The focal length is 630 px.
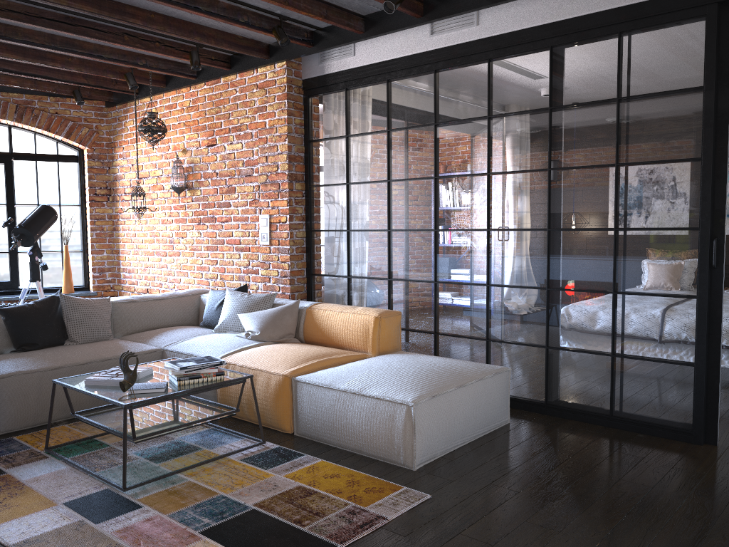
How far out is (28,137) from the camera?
39763 mm

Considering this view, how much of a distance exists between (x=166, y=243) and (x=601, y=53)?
14.8 ft

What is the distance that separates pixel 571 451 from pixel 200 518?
1.96 metres

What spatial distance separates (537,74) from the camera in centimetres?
397

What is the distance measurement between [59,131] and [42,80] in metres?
0.63

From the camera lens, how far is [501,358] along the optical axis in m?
4.26

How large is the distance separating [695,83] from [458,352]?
222cm

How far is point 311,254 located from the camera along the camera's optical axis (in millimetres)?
5387

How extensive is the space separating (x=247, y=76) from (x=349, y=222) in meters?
1.63

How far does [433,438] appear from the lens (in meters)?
3.24

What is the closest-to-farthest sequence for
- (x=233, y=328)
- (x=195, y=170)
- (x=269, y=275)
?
1. (x=233, y=328)
2. (x=269, y=275)
3. (x=195, y=170)

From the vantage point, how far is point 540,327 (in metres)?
4.07

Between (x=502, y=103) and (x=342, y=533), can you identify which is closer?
(x=342, y=533)

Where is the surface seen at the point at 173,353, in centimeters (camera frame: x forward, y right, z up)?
(446, -135, -54)

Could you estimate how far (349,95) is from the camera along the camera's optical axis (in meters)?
5.00

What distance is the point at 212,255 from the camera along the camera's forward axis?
235 inches

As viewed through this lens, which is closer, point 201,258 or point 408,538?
point 408,538

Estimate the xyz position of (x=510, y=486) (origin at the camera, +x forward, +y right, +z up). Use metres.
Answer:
(2.95, 0.68, -0.98)

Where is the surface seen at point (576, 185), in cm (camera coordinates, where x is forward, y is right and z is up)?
(385, 129, 56)

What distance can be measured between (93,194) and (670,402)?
6114 mm

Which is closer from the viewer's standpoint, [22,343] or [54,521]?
[54,521]

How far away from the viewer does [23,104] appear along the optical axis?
663 centimetres

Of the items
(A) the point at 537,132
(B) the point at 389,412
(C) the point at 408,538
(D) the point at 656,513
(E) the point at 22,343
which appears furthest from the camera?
(E) the point at 22,343
